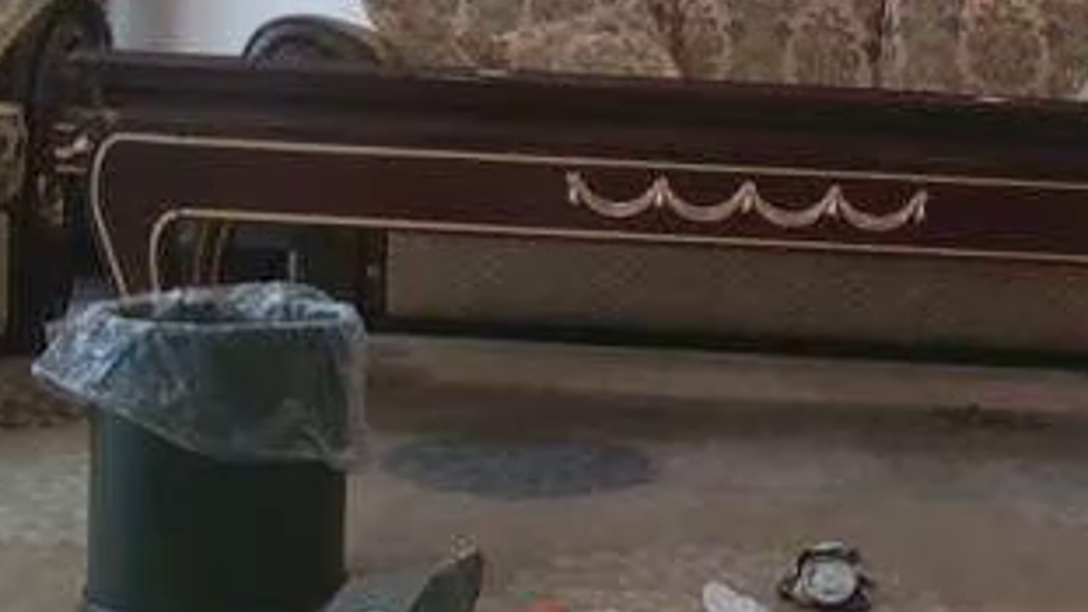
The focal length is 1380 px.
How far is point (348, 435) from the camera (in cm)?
119.7
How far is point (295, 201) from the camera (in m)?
1.69
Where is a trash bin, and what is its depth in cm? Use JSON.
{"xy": [218, 393], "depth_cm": 110.5}
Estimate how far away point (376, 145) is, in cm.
172.0
